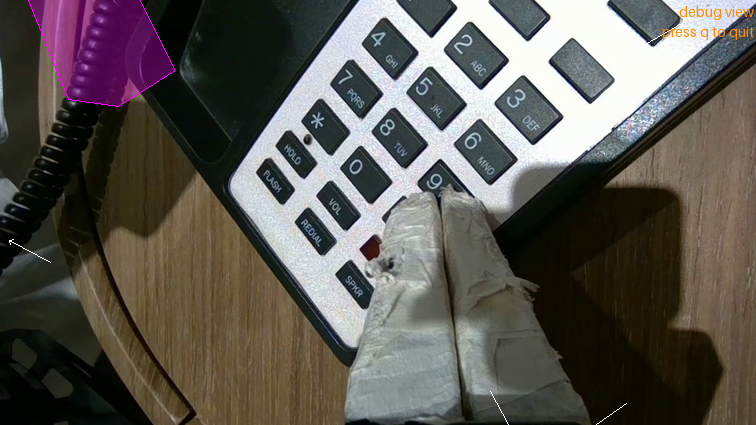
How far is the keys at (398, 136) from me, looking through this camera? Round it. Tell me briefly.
Looks like 12 cm.
